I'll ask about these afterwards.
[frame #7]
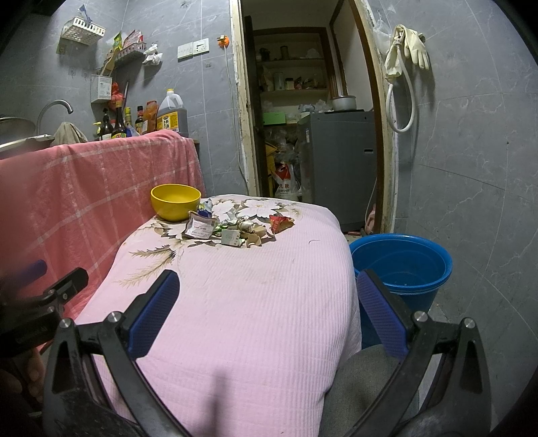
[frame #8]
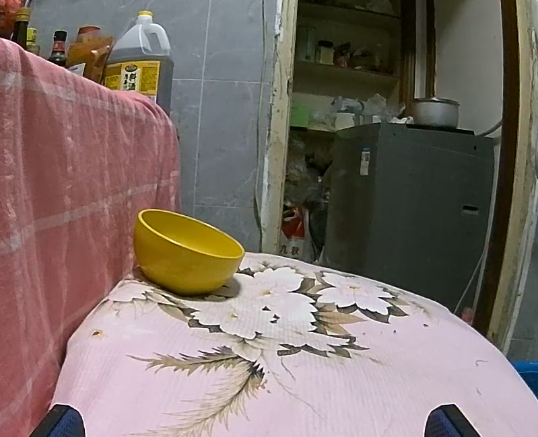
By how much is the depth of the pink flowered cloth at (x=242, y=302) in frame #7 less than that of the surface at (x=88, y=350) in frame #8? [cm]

7.6 centimetres

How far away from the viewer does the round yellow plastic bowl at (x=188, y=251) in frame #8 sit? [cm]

43.7 centimetres

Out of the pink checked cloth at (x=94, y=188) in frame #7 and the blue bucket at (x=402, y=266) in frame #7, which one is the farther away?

The blue bucket

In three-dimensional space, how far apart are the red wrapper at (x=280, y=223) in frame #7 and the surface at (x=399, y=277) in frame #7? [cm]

40.4 centimetres

